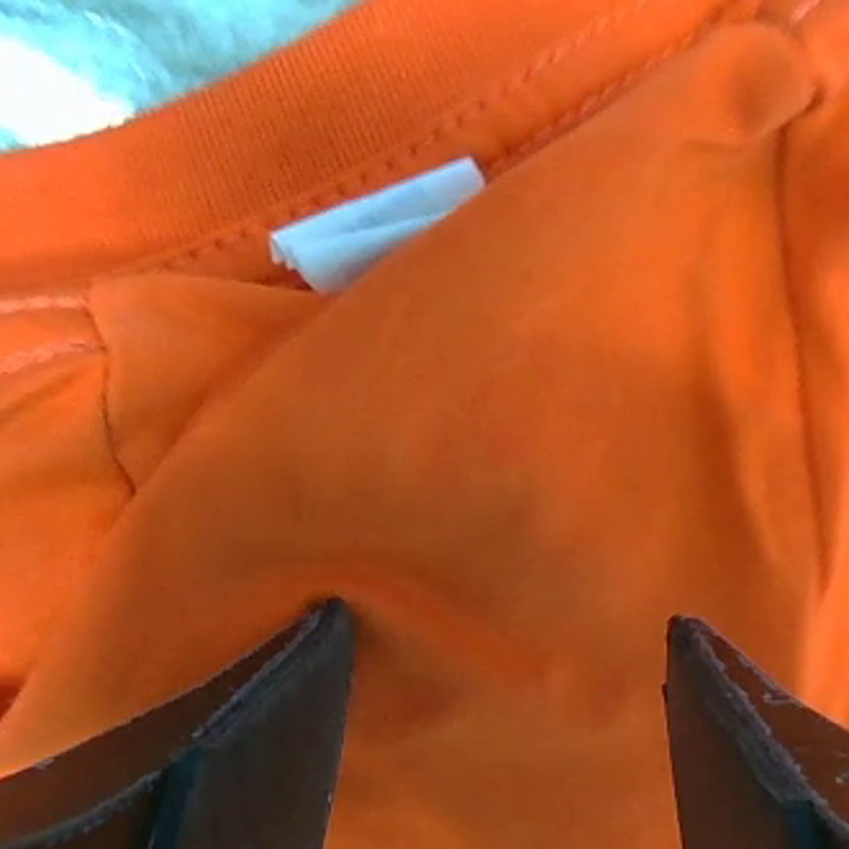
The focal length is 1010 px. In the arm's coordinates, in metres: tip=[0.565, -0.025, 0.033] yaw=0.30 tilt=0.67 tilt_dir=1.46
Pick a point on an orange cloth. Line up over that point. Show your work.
Orange cloth: pixel (745, 360)
Where the gripper would land: (496, 621)
Offset right in the picture ≈ 0.039 m
Offset up in the picture ≈ 0.039 m
Picture right, in the arm's axes = (cos(yaw), sin(yaw)) = (cos(0.30), sin(0.30)) = (0.955, 0.296)
Picture up, in the arm's axes = (-sin(yaw), cos(yaw)) = (-0.296, 0.955)
Move = offset right × picture right + offset up × picture up = 0.039 × (0.955, 0.296) + 0.039 × (-0.296, 0.955) = (0.026, 0.049) m
Goal = tip + move = (0.565, -0.025) + (0.026, 0.049) = (0.591, 0.024) m
Distance to move = √(0.026² + 0.049²) = 0.055 m
Lined up already (within 0.02 m)? 0.055 ≥ 0.02, so no
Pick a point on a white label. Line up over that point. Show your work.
White label: pixel (334, 244)
Where the gripper would land: (496, 621)
Offset right in the picture ≈ -0.022 m
Offset up in the picture ≈ 0.056 m
Picture right, in the arm's axes = (cos(yaw), sin(yaw)) = (cos(0.30), sin(0.30)) = (0.955, 0.296)
Picture up, in the arm's axes = (-sin(yaw), cos(yaw)) = (-0.296, 0.955)
Move = offset right × picture right + offset up × picture up = -0.022 × (0.955, 0.296) + 0.056 × (-0.296, 0.955) = (-0.038, 0.047) m
Goal = tip + move = (0.565, -0.025) + (-0.038, 0.047) = (0.527, 0.022) m
Distance to move = √((-0.038)² + 0.047²) = 0.060 m
Lined up already (within 0.02 m)? 0.060 ≥ 0.02, so no
